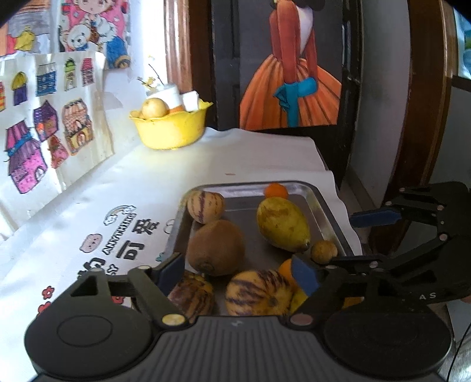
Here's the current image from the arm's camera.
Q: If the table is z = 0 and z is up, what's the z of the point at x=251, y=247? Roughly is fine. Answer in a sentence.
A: Its height is 0 centimeters.
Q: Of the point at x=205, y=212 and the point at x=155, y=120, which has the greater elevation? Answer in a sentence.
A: The point at x=155, y=120 is higher.
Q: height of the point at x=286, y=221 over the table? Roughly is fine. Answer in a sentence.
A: Its height is 5 centimeters.
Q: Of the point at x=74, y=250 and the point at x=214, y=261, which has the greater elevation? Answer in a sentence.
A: The point at x=214, y=261 is higher.
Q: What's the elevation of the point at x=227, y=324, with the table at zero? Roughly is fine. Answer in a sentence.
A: It's 12 centimeters up.
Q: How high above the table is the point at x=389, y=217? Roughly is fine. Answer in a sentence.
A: Its height is 7 centimeters.
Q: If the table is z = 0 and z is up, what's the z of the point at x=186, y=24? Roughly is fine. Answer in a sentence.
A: Its height is 33 centimeters.
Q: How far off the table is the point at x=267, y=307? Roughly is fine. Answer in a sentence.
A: It's 5 centimeters up.
